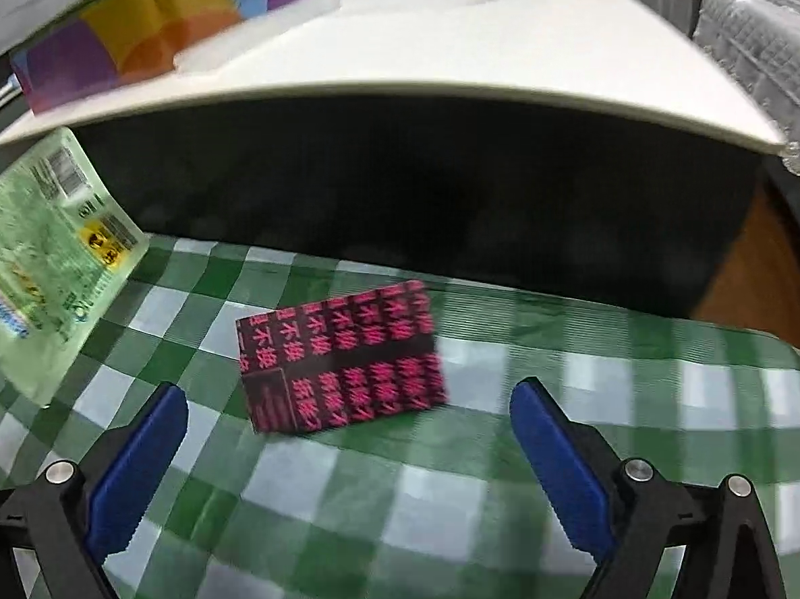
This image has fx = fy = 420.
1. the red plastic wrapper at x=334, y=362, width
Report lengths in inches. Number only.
2.0
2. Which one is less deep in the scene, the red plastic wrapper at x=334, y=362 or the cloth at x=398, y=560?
cloth
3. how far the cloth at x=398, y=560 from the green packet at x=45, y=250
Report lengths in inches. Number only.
8.3
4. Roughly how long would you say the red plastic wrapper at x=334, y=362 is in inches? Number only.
3.0
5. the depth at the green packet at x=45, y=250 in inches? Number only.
6.7
